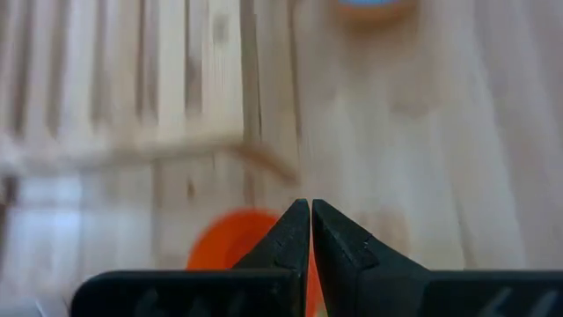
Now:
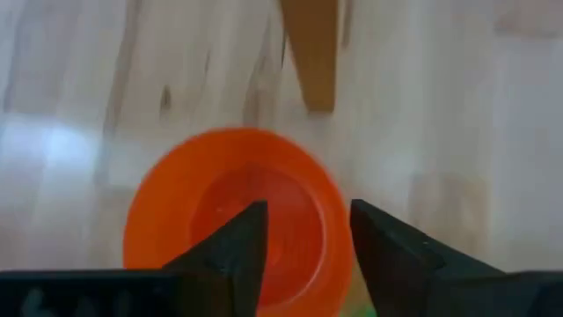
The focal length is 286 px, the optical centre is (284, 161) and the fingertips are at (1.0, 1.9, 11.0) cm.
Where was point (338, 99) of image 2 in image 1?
[303, 176]
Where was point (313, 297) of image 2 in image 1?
[308, 307]
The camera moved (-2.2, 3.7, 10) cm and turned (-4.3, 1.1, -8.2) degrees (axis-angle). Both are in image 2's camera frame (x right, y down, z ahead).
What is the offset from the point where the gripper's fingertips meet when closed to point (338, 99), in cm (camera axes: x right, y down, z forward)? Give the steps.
Match in image 1: (303, 176)
Lens distortion: small
With the camera's turn undone = (303, 176) rotated by (4.3, -1.1, 8.2) degrees = (297, 157)
Shift in y = 157 - 99 = 58 px
Pixels from centre = 157 - 161 = -4 px
Depth = (focal length * move down - pixels from centre * move ahead) / shift = (286 * 3.7 - (-4) * 10) / 58 = (1058.2 - (-40)) / 58 = 1098.2 / 58 = 18.9 cm
Right of the camera = (x - centre x) * depth / focal length = (338 - 284) * 18.9 / 286 = 3.6 cm
Down from the camera = (y - centre y) * depth / focal length = (99 - 161) * 18.9 / 286 = -4.1 cm
From the fingertips = (right, down, depth) - fingertips = (3.6, -4.1, 18.9) - (1.0, 1.9, 11.0) = (2.6, -6.0, 7.9) cm
Between the fingers? no
